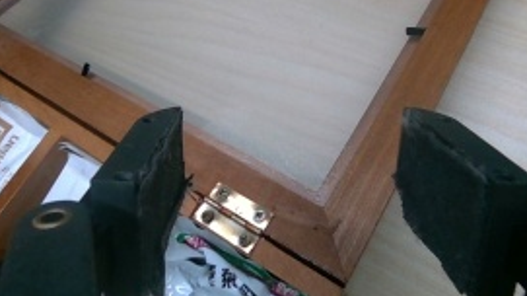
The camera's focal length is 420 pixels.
The hinge located at (x=230, y=215) and the lid located at (x=265, y=6) are 14 cm apart.
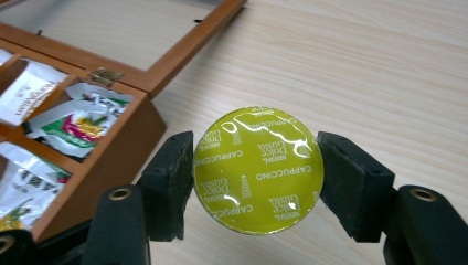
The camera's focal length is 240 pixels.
The lid located at (x=258, y=162) and the hinge located at (x=104, y=76) are 16 cm apart.
